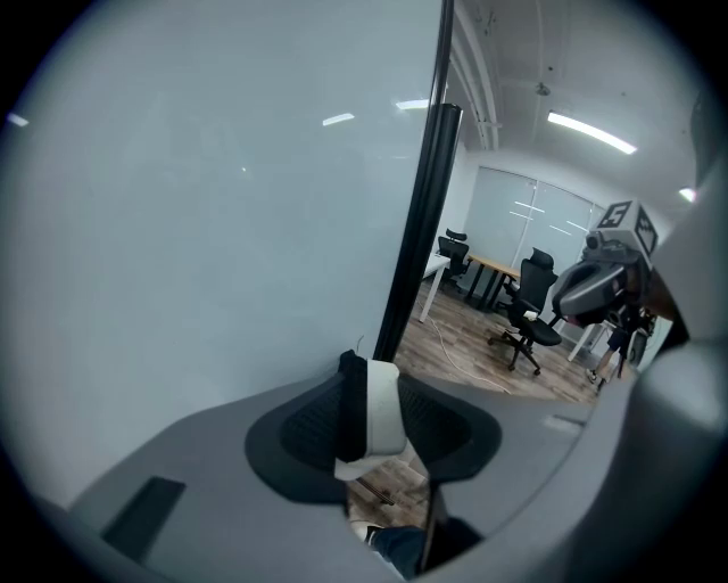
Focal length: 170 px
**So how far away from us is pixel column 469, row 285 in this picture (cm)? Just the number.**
307.0

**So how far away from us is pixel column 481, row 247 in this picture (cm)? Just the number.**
295.8

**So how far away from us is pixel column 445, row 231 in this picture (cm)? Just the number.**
291.2

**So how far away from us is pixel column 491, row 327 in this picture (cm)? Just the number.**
208.3

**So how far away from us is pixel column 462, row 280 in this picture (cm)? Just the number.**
314.4

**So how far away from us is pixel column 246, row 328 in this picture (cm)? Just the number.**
5.8

